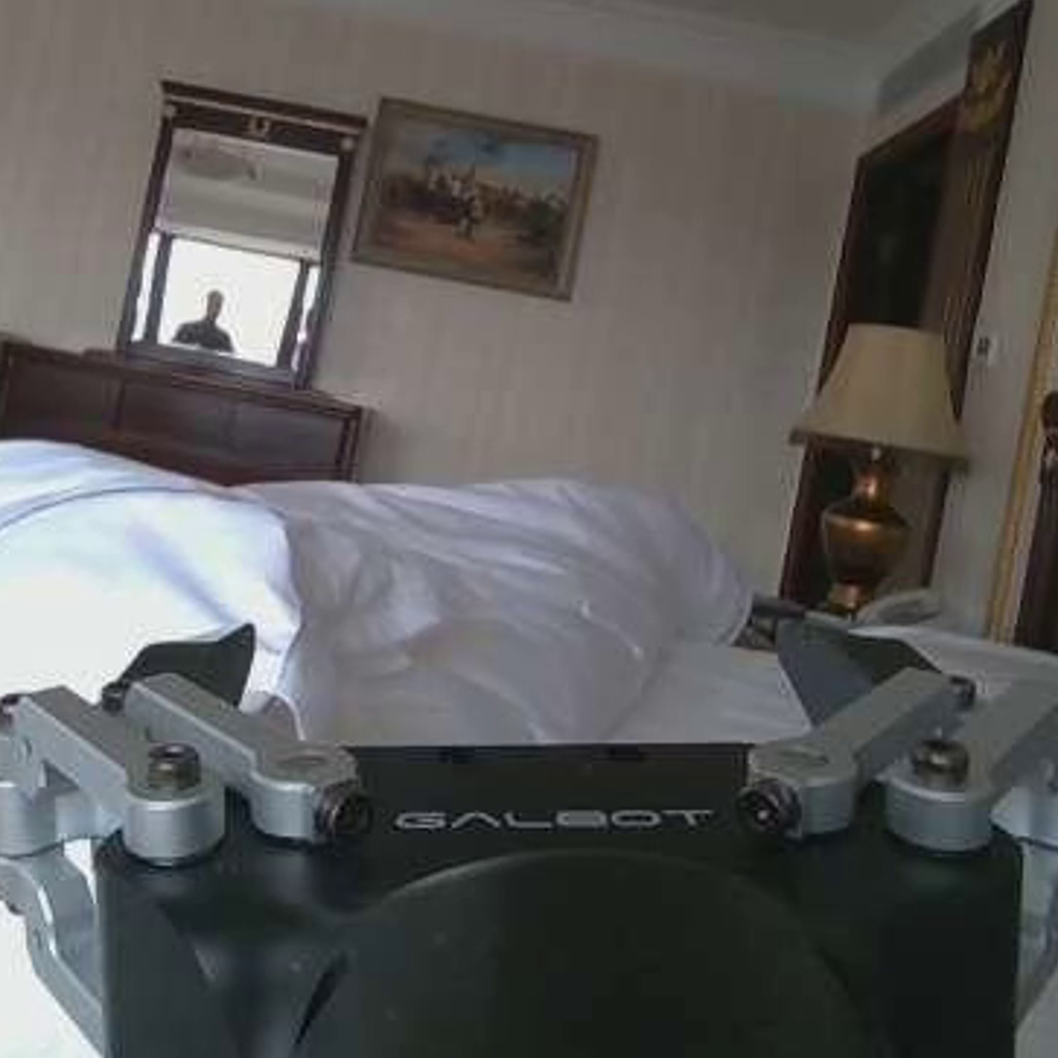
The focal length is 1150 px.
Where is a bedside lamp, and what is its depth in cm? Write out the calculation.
Position in the image: (881, 409)
Edge pixels: (855, 325), (898, 554)
Size in pixels = √((898 - 855)² + (554 - 325)²) = 233 px
Real size ≈ 57.2 cm
Distance from the camera = focal length · real size / size in pixels = 1150 · 57.2 / 233 = 282.3 cm
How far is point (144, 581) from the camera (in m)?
0.57
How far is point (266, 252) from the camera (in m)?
4.10
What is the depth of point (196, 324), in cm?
409.0
